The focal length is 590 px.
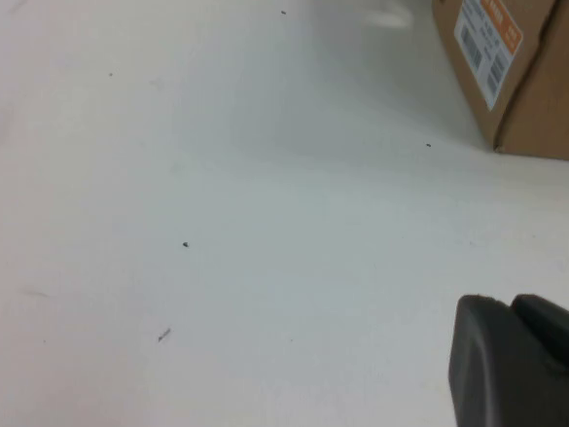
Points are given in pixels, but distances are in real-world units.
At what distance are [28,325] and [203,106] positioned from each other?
172 mm

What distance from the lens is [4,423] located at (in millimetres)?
200

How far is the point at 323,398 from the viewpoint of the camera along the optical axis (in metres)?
0.222

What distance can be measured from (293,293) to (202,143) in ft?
0.370

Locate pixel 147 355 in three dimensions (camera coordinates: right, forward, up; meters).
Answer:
(-0.052, 0.225, -0.054)

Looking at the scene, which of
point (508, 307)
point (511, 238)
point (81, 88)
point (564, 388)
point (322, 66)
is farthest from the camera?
point (322, 66)

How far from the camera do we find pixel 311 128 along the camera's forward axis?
350 mm

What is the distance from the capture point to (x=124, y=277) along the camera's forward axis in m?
0.251

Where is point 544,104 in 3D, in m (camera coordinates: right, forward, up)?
(0.143, 0.330, 0.060)

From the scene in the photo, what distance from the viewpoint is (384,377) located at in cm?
23.1

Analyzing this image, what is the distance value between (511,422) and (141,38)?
38.1cm

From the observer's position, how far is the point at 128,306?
241 mm

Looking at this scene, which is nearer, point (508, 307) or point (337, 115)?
point (508, 307)

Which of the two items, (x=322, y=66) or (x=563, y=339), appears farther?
(x=322, y=66)

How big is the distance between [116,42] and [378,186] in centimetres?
20.5

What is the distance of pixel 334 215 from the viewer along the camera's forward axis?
0.297m

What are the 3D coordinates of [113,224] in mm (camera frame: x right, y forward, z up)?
(-79, 273, -5)

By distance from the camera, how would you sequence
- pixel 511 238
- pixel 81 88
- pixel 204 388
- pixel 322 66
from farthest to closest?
pixel 322 66
pixel 81 88
pixel 511 238
pixel 204 388

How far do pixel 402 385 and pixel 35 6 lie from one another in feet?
1.170

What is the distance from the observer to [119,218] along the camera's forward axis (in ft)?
0.907

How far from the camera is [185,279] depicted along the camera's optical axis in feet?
0.836

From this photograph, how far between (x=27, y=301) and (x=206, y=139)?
0.439 feet

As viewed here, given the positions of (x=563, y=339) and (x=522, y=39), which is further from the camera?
(x=522, y=39)
